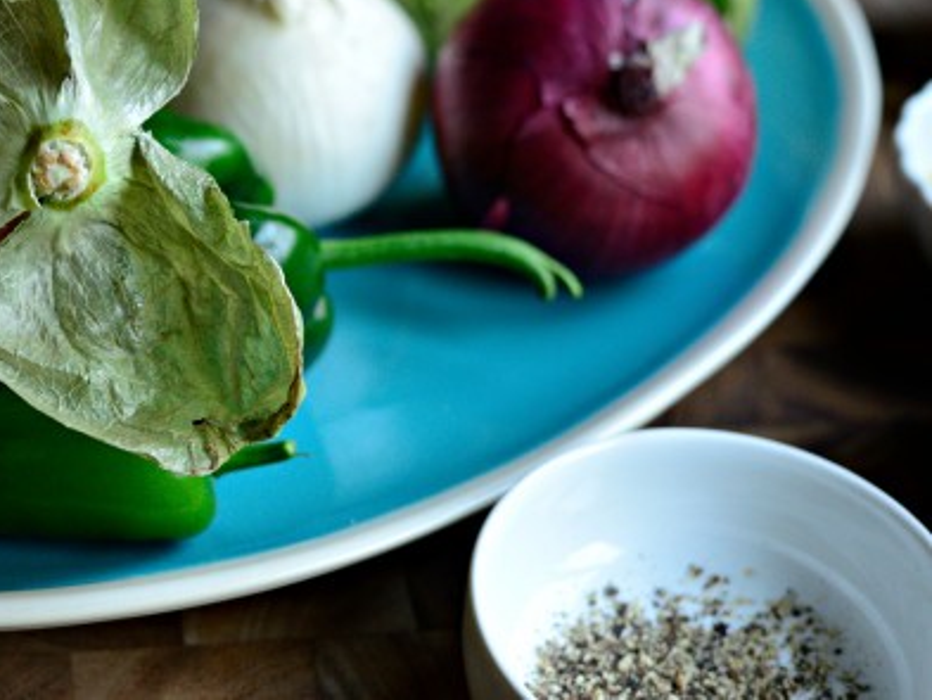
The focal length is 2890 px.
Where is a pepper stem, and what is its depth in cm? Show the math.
Pixel: (454, 255)
Opposite edges: (321, 240), (572, 271)
Size in the image = √((572 - 321)² + (271 - 240)²) = 253 px
True size ≈ 5.3 cm
Depth = focal length × true size / size in the image = 2890 × 5.3 / 253 = 60.5 cm
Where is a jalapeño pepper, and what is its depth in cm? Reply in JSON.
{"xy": [15, 471], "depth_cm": 55.0}
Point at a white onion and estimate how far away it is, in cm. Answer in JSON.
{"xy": [309, 74], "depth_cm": 62.1}
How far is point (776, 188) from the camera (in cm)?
64.8
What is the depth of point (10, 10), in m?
0.533
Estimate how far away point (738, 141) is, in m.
0.613
